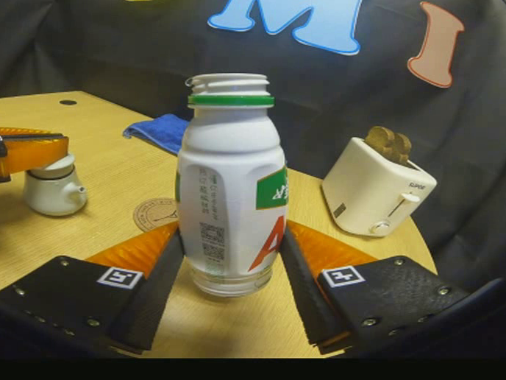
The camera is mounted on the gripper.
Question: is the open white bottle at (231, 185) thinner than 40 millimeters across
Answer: no

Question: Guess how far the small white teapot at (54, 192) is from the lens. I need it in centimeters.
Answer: 19.1 centimeters

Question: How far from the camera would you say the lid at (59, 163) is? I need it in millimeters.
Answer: 191 millimeters

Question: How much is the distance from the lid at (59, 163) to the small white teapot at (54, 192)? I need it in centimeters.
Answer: 3.4 centimeters

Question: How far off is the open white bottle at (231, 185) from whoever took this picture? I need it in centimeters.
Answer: 10.0 centimeters

